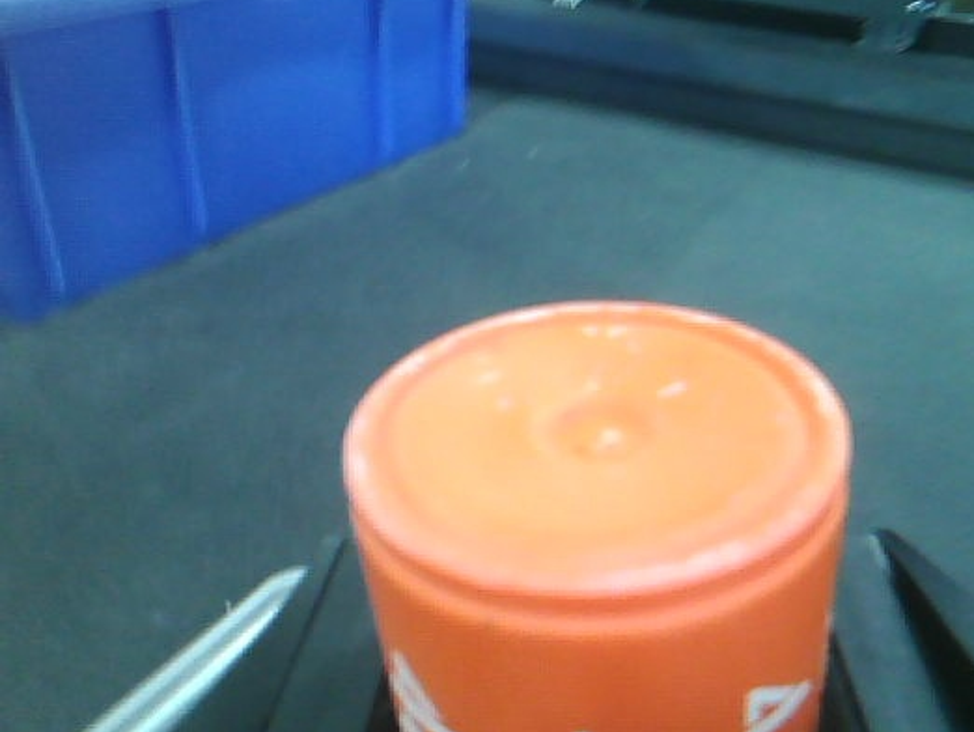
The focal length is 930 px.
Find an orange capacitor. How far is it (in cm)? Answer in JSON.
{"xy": [601, 546], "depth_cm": 6.6}
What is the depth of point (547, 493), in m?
0.071
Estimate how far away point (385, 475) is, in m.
0.073
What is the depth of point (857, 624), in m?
0.084
